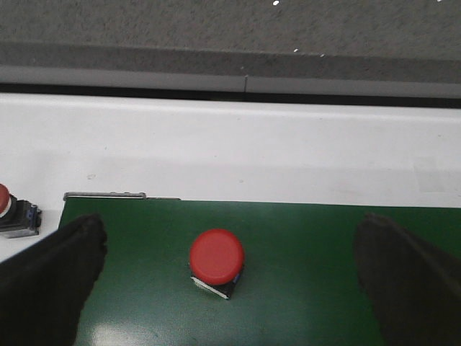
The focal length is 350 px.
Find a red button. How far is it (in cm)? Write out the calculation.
Location: (217, 257)
Edge pixels: (216, 228), (216, 284)
Size in pixels = 284 − 228 = 56 px
Physical size ≈ 4.0 cm
Distance = focal length × physical size / size in pixels = 350 × 4.0 / 56 = 25.0 cm
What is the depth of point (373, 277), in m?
0.09
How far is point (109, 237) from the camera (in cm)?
31.5
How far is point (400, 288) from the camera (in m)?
0.08
